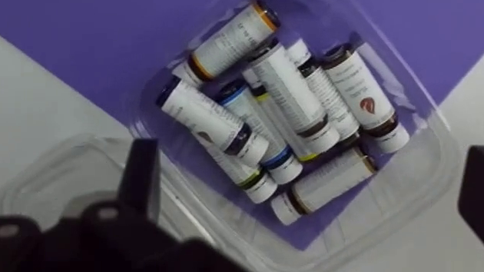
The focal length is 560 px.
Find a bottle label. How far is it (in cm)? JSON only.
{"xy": [349, 74], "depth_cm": 36.8}
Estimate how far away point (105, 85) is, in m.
0.412
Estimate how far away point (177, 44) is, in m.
0.398
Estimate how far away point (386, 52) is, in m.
0.384
